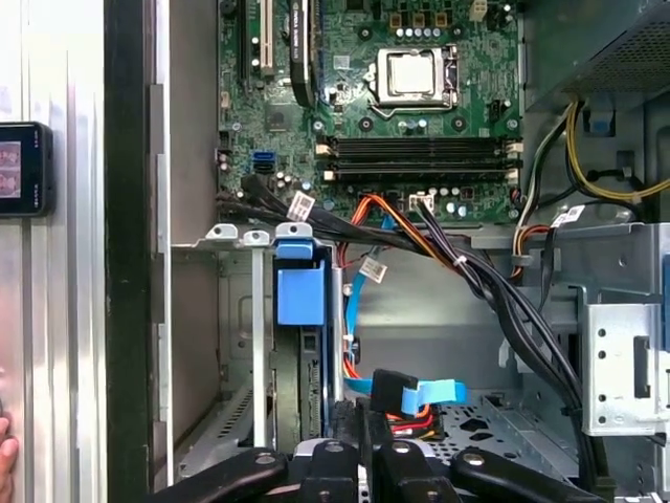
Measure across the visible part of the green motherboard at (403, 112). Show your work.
Real size ~ 24.3 cm
Edges: (220, 112), (519, 112)
Apparent size = 519 - 220 = 299 px
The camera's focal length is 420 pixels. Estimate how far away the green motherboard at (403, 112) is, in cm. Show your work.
Distance = focal length * real size / apparent size = 420 * 24.3 / 299 = 34.1 cm
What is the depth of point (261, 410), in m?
0.199
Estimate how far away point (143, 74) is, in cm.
17.9
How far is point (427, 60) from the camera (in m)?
0.330
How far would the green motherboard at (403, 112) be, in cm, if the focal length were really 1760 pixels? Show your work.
Distance = focal length * real size / apparent size = 1760 * 24.3 / 299 = 143.0 cm
